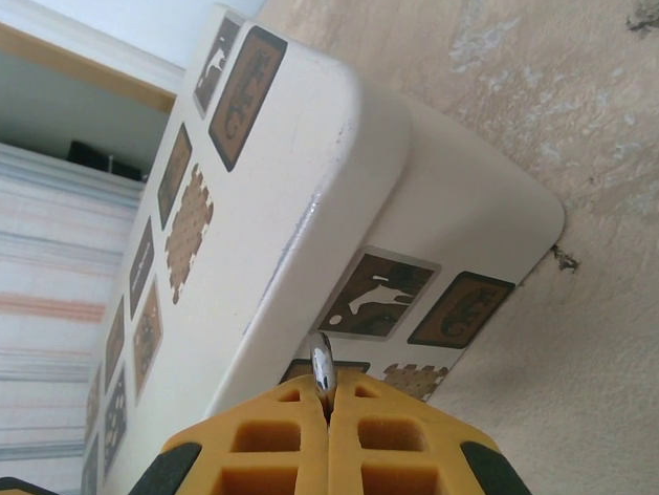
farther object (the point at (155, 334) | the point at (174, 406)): the point at (155, 334)
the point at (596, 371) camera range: 10.9 cm
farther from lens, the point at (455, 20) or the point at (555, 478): the point at (455, 20)
